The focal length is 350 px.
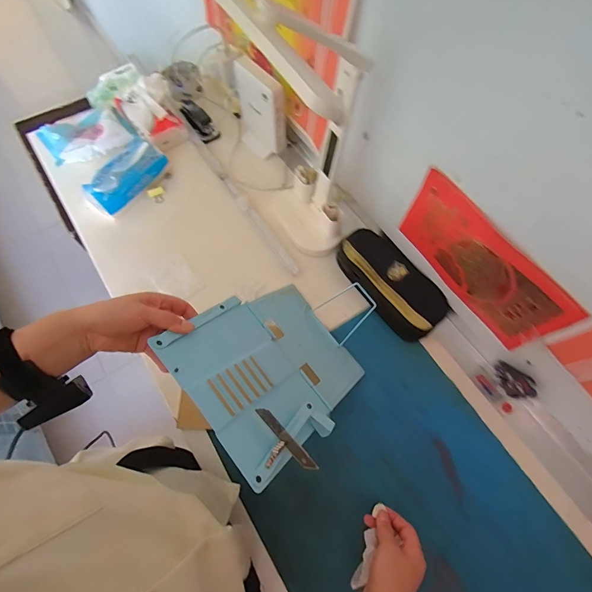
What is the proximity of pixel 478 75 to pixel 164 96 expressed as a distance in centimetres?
62.4

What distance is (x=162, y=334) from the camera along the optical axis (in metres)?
0.403

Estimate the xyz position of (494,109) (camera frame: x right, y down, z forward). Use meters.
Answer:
(0.326, -0.307, 0.572)

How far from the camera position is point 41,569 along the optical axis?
178 mm

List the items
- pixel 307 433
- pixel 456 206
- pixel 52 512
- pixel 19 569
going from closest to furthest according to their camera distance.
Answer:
pixel 19 569
pixel 52 512
pixel 307 433
pixel 456 206

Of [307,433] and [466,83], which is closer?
[307,433]

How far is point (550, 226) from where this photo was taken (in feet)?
1.966

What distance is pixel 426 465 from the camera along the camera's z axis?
568mm

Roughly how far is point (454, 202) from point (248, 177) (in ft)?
1.445

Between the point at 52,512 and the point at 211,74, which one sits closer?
the point at 52,512

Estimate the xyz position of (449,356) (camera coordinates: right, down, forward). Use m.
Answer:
(0.275, 0.110, 0.623)

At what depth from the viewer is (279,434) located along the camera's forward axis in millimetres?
393

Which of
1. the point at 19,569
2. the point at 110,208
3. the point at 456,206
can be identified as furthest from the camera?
the point at 110,208

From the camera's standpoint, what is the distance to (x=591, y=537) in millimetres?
513

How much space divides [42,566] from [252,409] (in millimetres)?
244

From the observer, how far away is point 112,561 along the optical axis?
207 millimetres

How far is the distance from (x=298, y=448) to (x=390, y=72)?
54.2cm

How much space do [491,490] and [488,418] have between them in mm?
110

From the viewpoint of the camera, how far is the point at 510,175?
60.8 centimetres

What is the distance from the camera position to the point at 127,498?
0.851 feet

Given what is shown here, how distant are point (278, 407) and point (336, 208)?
38.0 centimetres

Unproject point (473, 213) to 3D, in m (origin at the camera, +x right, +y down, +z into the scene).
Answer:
(0.242, -0.112, 0.473)

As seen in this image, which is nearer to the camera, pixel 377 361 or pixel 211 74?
pixel 377 361
